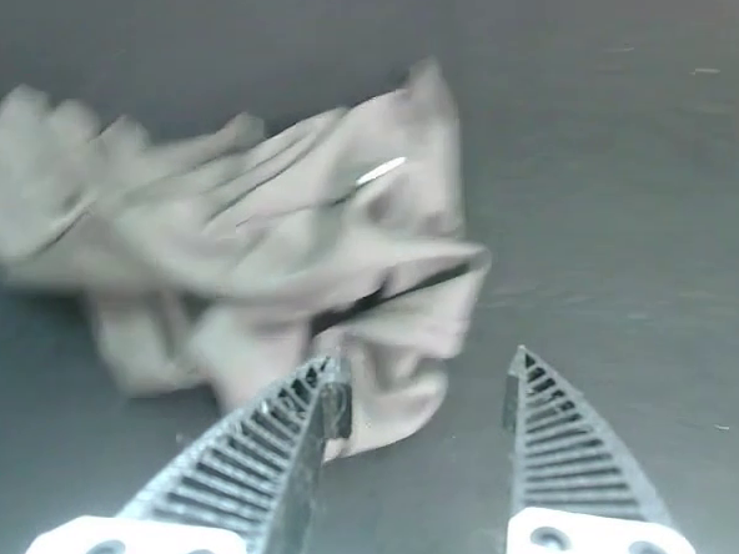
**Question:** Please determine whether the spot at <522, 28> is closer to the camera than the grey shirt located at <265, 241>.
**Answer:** no

